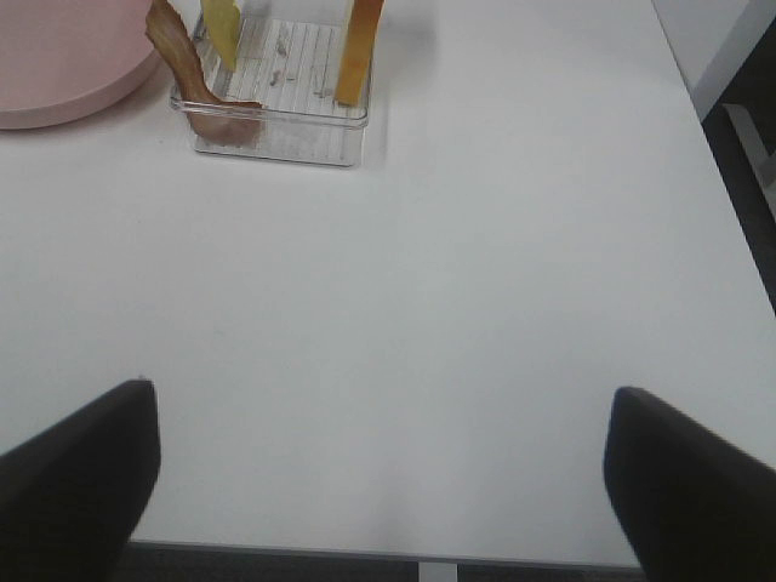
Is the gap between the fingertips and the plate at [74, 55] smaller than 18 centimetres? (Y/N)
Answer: N
